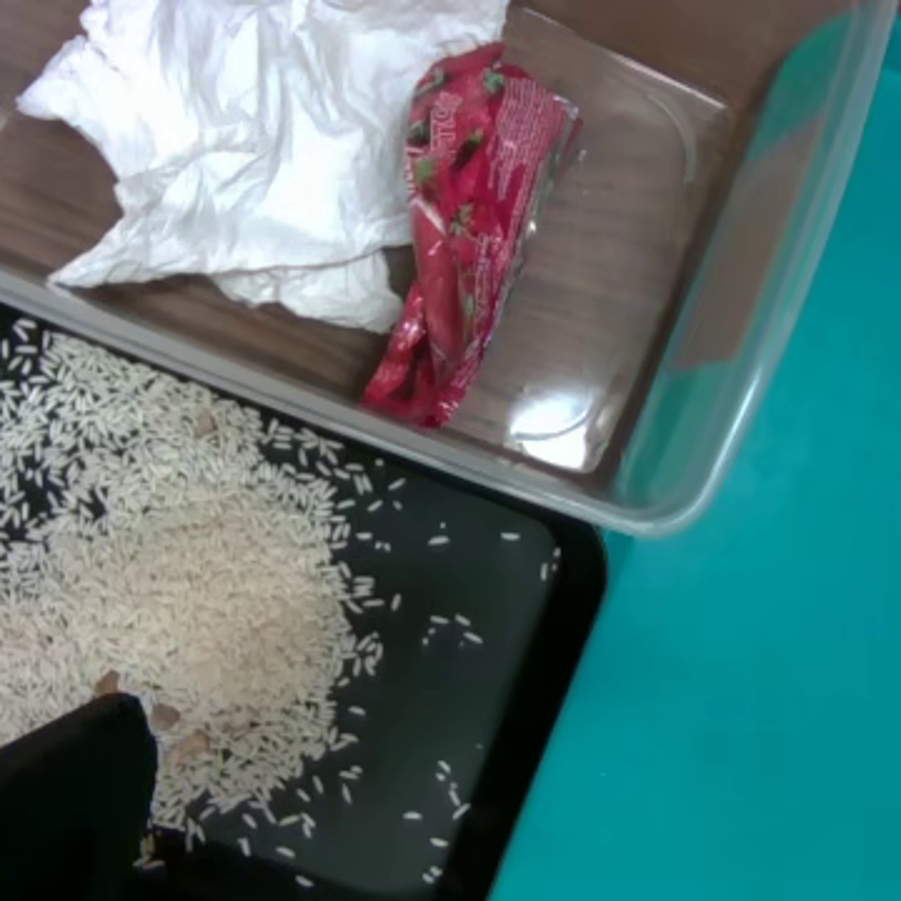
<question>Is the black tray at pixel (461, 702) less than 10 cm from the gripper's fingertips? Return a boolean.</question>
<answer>False</answer>
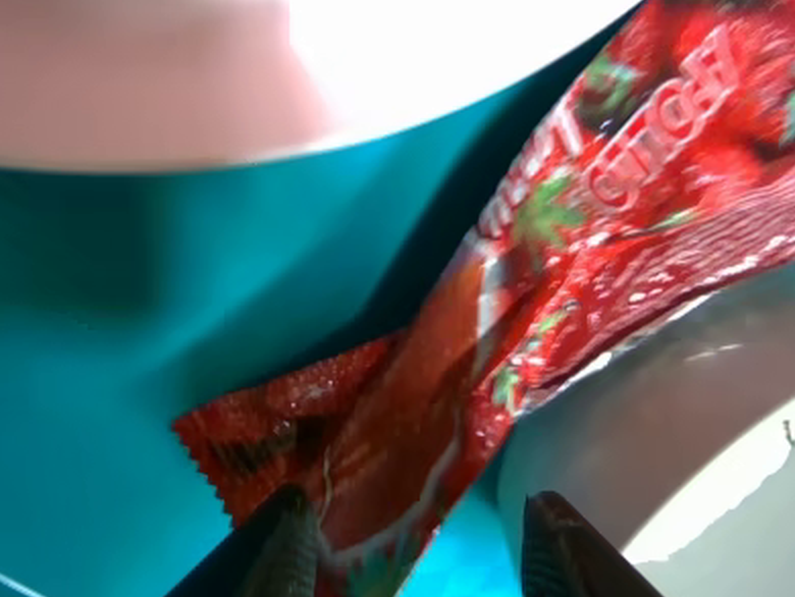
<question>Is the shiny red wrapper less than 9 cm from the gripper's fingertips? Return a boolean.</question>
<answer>True</answer>
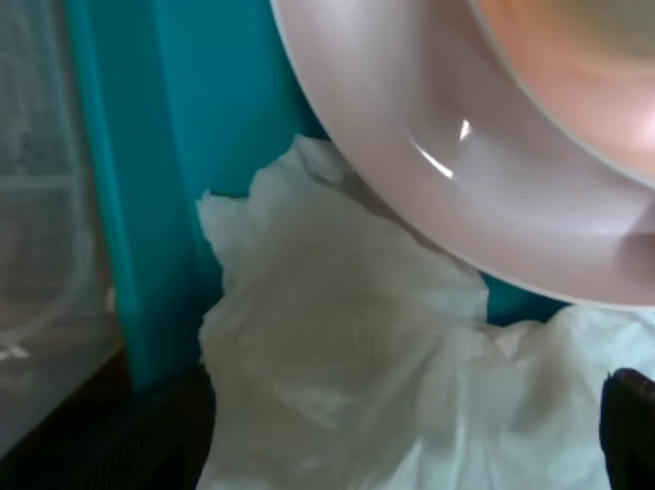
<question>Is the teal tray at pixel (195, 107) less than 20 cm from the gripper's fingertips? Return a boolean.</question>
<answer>True</answer>
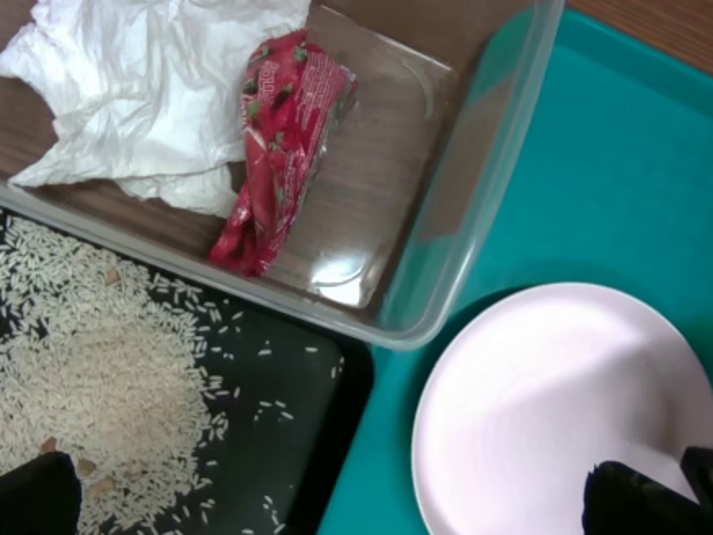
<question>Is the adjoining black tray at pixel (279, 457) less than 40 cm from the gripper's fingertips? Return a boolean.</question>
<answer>True</answer>
